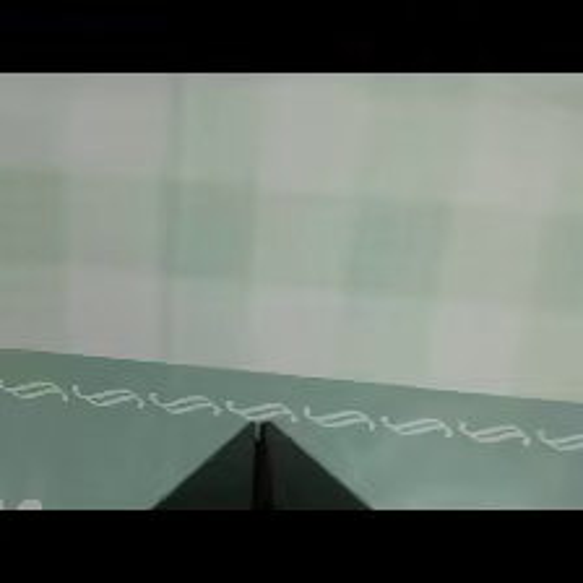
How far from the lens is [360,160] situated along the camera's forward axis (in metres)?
0.253

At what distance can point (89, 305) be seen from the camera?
0.908 ft

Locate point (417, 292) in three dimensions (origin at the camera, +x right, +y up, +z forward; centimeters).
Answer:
(7.5, 1.4, 27.0)

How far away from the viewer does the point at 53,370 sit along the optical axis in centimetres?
28.7

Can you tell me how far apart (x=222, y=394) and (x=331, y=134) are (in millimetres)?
129

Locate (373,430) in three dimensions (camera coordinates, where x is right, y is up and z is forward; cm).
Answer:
(5.9, -5.2, 29.2)

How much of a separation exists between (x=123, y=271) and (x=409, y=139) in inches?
5.40

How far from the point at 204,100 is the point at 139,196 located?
0.162 feet

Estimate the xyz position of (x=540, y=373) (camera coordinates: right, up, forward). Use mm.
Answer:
(135, -23, 281)

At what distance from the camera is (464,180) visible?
25.4 cm

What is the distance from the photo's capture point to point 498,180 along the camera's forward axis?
254 mm

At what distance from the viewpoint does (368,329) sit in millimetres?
276

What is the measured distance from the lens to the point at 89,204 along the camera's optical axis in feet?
0.861

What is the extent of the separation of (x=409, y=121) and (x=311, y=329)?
3.90 inches

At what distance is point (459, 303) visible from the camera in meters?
0.271

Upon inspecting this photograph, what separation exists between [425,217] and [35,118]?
0.563ft

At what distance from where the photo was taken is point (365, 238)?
0.263 m

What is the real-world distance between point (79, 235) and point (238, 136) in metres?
0.083
